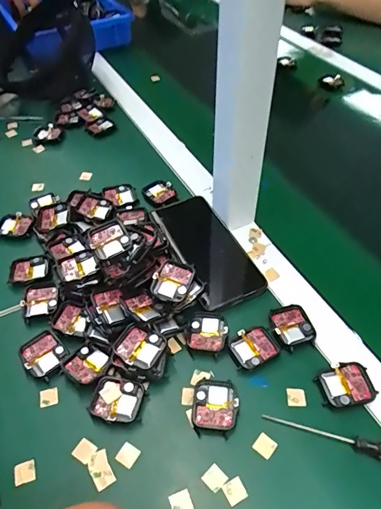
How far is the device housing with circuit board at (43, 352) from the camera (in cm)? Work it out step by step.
Opposite edges: (24, 369), (61, 342)
Real size ≈ 4.4 cm
Size in the image = √((61 - 24)² + (369 - 342)²) = 46 px
Focal length ≈ 400 px
Distance from the camera = focal length · real size / size in the image = 400 · 4.4 / 46 = 38.3 cm
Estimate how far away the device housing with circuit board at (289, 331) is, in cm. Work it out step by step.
Opposite edges: (275, 308), (291, 351)
Real size ≈ 4.5 cm
Size in the image = √((291 - 275)² + (351 - 308)²) = 46 px
Distance from the camera = focal length · real size / size in the image = 400 · 4.5 / 46 = 39.1 cm
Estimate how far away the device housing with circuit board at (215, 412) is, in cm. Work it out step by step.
Opposite edges: (225, 381), (225, 438)
Real size ≈ 5.0 cm
Size in the image = 438 - 381 = 57 px
Distance from the camera = focal length · real size / size in the image = 400 · 5.0 / 57 = 35.1 cm
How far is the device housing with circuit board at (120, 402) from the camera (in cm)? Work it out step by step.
Opposite edges: (94, 392), (140, 408)
Real size ≈ 4.3 cm
Size in the image = √((140 - 94)² + (408 - 392)²) = 49 px
Distance from the camera = focal length · real size / size in the image = 400 · 4.3 / 49 = 35.1 cm
